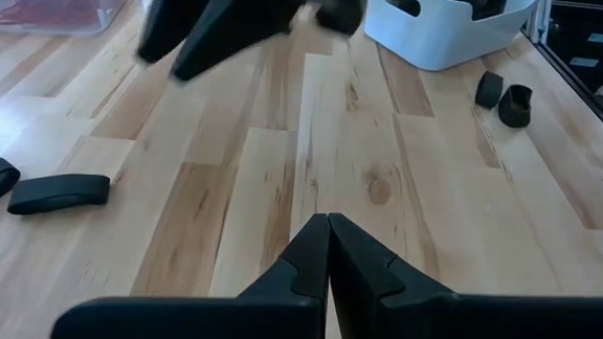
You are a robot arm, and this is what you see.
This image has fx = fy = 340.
Input: How long would a straight line from point (258, 106) to point (79, 36) be? Measure in mm. A rough figure will do. Just the number.
Output: 238
Input: Which of point (527, 67) and point (258, 106) is the camera farther from?
Output: point (527, 67)
Input: Which is more close to camera, point (79, 36) or point (596, 88)?
Output: point (79, 36)
Input: How far apart are point (596, 88) and point (494, 67) in real space, point to point? Measure in mm. A rough figure will do. Just the number.
Output: 374
Input: the depth at point (494, 67)? Measure in mm. A rough figure will do. Just the number.
Output: 415
Input: Which has the larger depth value, point (88, 255) or point (423, 63)?
Output: point (423, 63)
Input: How far are point (527, 67) and point (88, 255) from each other? Measure in mm. A rough figure will do. Just the number.
Output: 500
